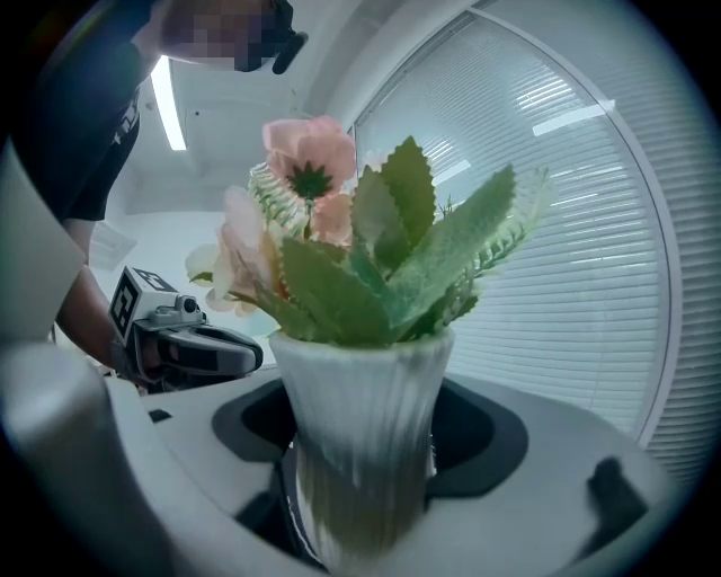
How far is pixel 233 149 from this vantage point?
2.146 meters

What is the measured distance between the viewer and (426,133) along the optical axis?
546mm

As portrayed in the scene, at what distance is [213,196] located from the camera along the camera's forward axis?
2430mm

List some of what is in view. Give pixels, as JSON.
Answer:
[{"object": "blooms", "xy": [306, 169]}, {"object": "white ribbed vase", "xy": [364, 434]}]

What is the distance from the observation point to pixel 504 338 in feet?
1.213

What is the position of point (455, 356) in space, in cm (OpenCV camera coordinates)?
(30.8, 23.0, 49.2)

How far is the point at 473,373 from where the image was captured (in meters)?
0.435

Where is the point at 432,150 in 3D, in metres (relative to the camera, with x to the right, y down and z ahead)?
(0.279, -0.538, 0.538)

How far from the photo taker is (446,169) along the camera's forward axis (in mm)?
499

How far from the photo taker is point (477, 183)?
41.5 centimetres

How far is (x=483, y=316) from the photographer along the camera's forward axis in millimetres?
426

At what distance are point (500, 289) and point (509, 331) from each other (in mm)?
117
